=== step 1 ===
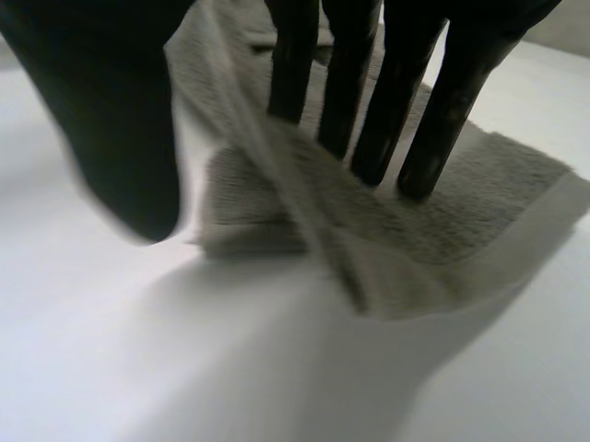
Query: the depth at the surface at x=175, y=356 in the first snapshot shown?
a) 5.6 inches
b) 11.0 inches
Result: a)
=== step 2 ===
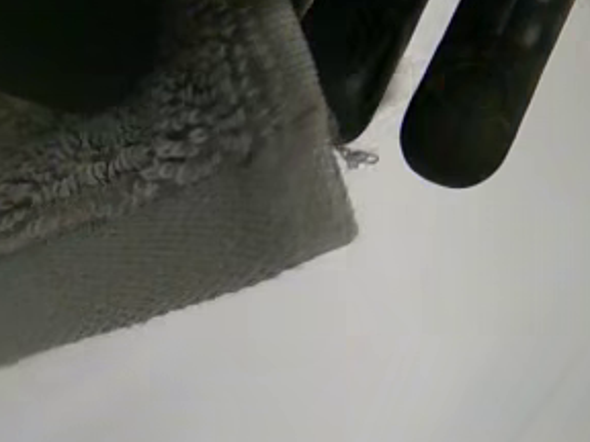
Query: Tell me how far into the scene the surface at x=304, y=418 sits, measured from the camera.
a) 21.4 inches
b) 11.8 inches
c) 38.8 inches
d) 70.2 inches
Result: b)
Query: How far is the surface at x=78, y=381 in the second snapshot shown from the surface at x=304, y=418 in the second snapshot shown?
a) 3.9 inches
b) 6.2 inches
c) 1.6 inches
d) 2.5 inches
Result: a)
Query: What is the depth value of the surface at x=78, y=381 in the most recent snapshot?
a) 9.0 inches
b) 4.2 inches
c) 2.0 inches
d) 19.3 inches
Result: a)
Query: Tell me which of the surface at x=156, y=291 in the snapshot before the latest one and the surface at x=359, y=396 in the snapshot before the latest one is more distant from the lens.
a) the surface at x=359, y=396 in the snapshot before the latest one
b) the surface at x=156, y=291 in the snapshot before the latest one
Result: b)
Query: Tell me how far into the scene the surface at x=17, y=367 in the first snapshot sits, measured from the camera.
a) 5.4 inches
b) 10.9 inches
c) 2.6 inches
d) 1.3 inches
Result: a)
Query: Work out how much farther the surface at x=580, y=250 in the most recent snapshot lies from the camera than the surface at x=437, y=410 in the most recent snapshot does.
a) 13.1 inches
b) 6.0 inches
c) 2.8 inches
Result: b)
